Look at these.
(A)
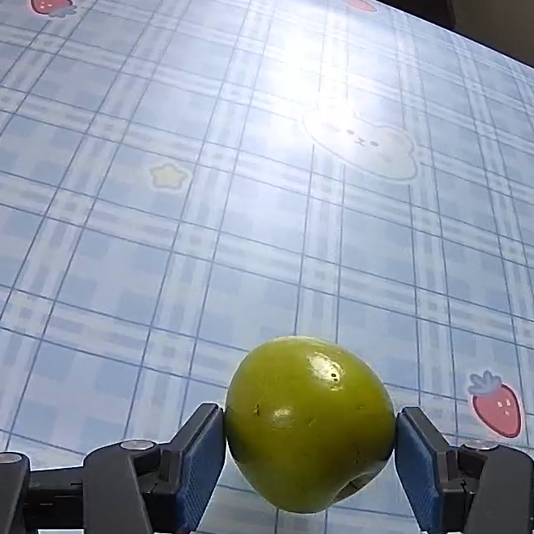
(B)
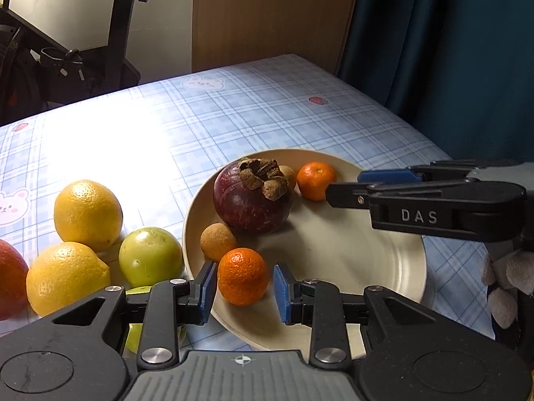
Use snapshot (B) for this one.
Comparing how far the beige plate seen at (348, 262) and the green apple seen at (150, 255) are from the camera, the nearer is the green apple.
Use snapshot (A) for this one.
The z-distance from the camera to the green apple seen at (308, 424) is 13.5 cm.
